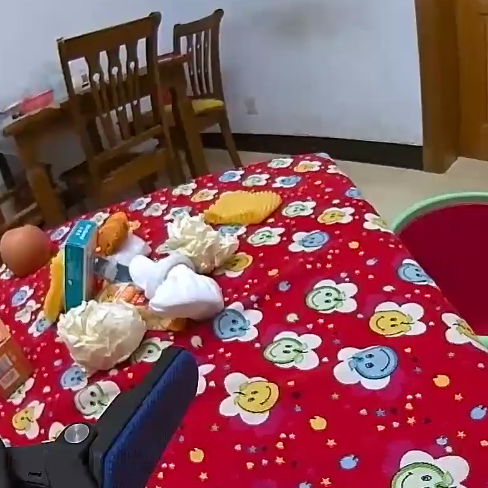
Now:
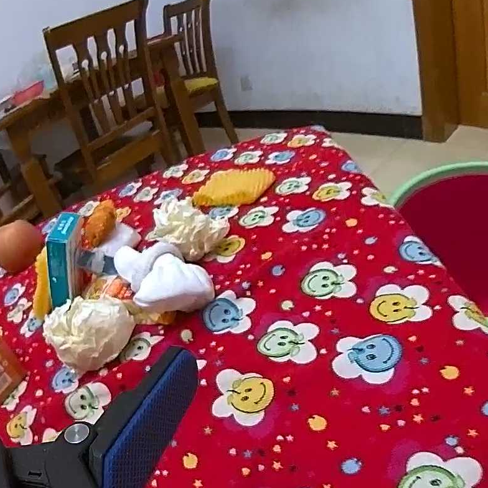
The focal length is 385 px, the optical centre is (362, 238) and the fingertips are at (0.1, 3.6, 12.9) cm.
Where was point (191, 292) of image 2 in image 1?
[203, 300]
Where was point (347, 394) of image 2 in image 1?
[346, 398]
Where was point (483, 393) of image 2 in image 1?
[472, 400]
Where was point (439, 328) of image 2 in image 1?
[433, 341]
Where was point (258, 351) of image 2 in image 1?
[264, 357]
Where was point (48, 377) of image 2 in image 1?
[57, 375]
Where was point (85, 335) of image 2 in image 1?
[99, 335]
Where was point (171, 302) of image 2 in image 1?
[184, 309]
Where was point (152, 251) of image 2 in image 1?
[167, 261]
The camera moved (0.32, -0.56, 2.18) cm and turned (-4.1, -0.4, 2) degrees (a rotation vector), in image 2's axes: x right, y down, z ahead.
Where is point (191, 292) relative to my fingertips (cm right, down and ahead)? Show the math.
Match in image 1: (203, 300)
Lens distortion: too large to triangulate
Depth ≈ 22.6 cm
Right of the camera ≈ -10.9 cm
Down from the camera ≈ 3.4 cm
From the fingertips = (right, down, depth) - fingertips = (-10.9, 3.4, 22.6) - (0.1, 3.6, 12.9) = (-11.0, -0.2, 9.7) cm
Would the fingertips close on that exact spot? no
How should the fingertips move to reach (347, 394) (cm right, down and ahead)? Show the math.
Match in image 1: (346, 398)
Lens distortion: noticeable, but triangulation still works here
With the camera's turn undone = (346, 398) rotated by (4.1, 0.4, -2) degrees = (354, 367)
Parallax in y = 367 - 394 = -27 px
Pixels from centre = 367 - 238 = 129 px
Depth = (focal length · move down - pixels from centre · move ahead) / parallax = (385 · (-0.56) - 129 · 2.18) / (-27) = (-215.6 - 281.22) / (-27) = -496.82 / (-27) = 18.4 cm
Right of the camera ≈ -0.8 cm
Down from the camera ≈ 7.9 cm
From the fingertips = (right, down, depth) - fingertips = (-0.8, 7.9, 18.4) - (0.1, 3.6, 12.9) = (-0.9, 4.3, 5.5) cm
Would the fingertips close on that exact spot? no
